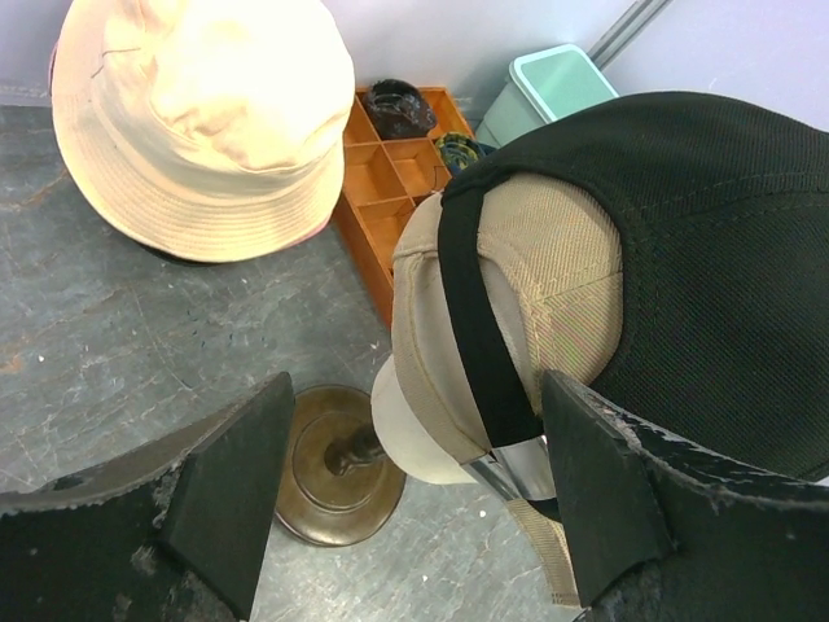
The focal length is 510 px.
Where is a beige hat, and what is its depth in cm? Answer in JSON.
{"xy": [202, 109], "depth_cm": 32.5}
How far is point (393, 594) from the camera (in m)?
0.487
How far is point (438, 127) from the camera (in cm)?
74.9
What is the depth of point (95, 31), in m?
0.379
